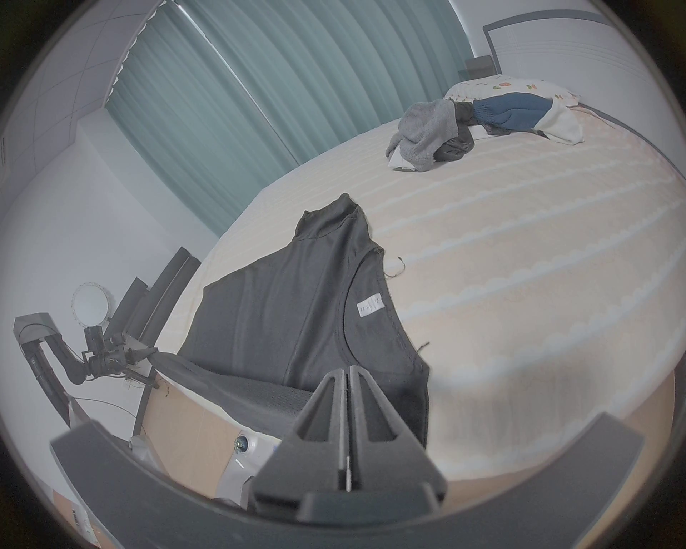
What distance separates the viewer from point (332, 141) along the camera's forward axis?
130.4 cm

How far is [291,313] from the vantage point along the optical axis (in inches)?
10.85

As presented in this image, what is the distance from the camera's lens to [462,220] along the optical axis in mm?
229

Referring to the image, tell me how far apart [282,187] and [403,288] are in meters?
1.08

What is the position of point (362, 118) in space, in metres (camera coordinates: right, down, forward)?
(0.154, -1.188, 1.142)

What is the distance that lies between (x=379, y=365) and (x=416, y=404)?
50mm

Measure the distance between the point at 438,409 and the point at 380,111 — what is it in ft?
5.44

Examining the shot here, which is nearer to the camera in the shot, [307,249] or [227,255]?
[307,249]

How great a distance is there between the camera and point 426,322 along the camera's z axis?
6.90 inches

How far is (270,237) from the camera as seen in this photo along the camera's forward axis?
0.54m

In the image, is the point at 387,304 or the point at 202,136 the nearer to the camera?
the point at 387,304

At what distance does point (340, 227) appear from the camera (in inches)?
13.98

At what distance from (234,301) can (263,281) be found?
0.324 ft

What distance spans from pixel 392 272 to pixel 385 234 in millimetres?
80

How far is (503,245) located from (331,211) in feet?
1.08

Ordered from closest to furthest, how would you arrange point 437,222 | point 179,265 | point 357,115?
1. point 437,222
2. point 357,115
3. point 179,265

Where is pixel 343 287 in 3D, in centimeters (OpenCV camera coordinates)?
(0.1, 1.7, 25.7)

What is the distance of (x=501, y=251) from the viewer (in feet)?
0.57

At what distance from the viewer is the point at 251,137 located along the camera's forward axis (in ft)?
4.33

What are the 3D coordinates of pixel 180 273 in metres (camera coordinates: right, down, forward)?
(-1.943, -0.014, 1.783)

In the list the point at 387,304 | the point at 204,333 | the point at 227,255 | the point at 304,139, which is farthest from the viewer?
the point at 304,139

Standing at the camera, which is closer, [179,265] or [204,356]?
[204,356]

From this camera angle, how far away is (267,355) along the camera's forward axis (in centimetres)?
24.3
